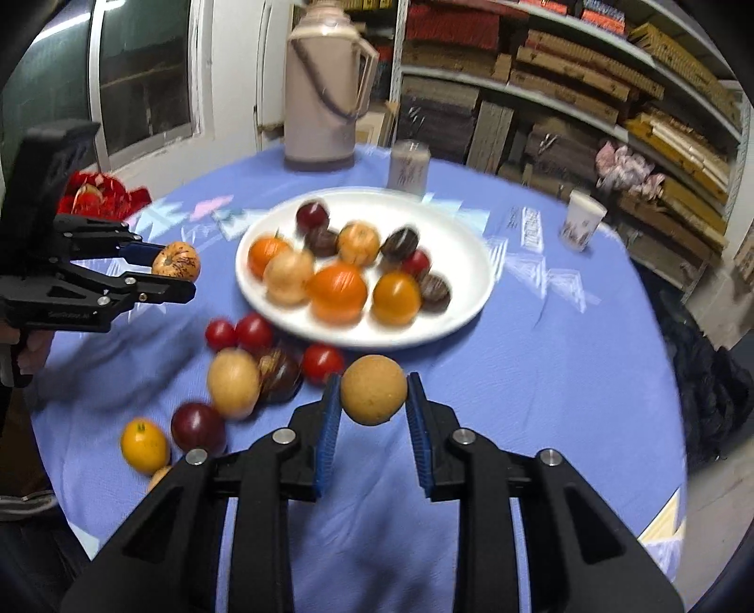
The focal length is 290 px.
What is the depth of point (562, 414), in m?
0.189
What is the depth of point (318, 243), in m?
0.286
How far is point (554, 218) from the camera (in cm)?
48.0
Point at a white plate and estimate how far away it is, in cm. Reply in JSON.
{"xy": [459, 256], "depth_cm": 30.8}
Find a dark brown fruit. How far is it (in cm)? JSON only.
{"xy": [436, 290], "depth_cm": 24.2}
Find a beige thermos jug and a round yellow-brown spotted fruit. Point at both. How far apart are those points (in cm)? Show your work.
Beige thermos jug: pixel (325, 96), depth ≈ 40.6 cm
Round yellow-brown spotted fruit: pixel (372, 386), depth ≈ 10.6 cm
Difference across the image ≈ 41.5 cm
Depth difference = 40.6 - 10.6 = 30.0 cm
Distance = sqrt(difference across the image^2 + depth difference^2) = sqrt(41.5^2 + 30.0^2) = 51.2 cm
